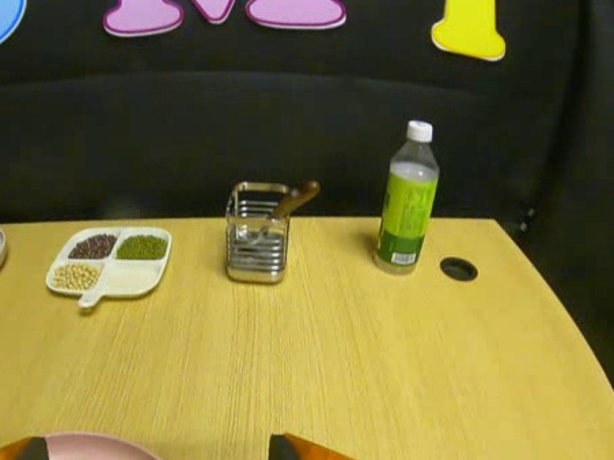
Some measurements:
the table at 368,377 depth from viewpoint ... 0.411 meters
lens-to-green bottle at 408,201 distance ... 0.522 meters
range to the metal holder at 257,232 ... 0.507 meters
